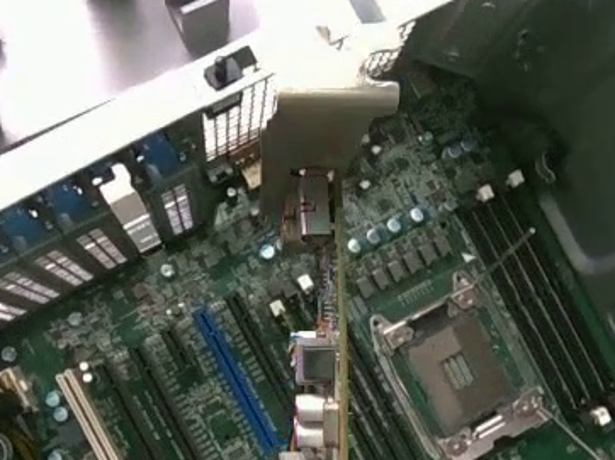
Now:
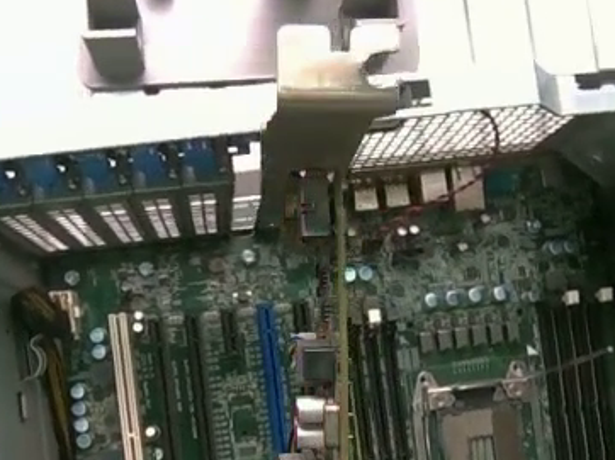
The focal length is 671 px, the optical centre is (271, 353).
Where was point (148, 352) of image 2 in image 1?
[107, 396]
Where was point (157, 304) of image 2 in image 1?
[99, 348]
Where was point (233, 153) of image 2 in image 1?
[99, 184]
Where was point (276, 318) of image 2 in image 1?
[214, 318]
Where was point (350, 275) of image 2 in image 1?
[268, 252]
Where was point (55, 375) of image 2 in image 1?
[27, 453]
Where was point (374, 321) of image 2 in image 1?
[307, 286]
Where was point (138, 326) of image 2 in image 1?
[88, 376]
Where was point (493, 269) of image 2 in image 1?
[403, 193]
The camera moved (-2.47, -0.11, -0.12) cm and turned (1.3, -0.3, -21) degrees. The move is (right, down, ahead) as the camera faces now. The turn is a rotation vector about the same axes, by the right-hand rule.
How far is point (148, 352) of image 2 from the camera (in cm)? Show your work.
Same point in image 1: (107, 396)
Lens distortion: small
Corrected for the turn = (107, 396) rotated by (-1.3, 0.3, 21) degrees = (103, 350)
Shift in x = 103 - 148 = -45 px
Pixels from centre = 103 - 271 = -168 px
Depth = (focal length * move right - pixels from centre * move ahead) / shift = (671 * (-2.47) - (-168) * (-0.12)) / (-45) = (-1657.37 - 20.16) / (-45) = -1677.53 / (-45) = 37.3 cm
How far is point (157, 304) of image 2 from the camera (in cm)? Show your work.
Same point in image 1: (99, 348)
Lens distortion: small
Corrected for the turn = (99, 348) rotated by (-1.3, 0.3, 21) degrees = (113, 302)
Shift in x = 113 - 157 = -44 px
Pixels from centre = 113 - 271 = -158 px
Depth = (focal length * move right - pixels from centre * move ahead) / shift = (671 * (-2.47) - (-158) * (-0.12)) / (-44) = (-1657.37 - 18.96) / (-44) = -1676.33 / (-44) = 38.1 cm
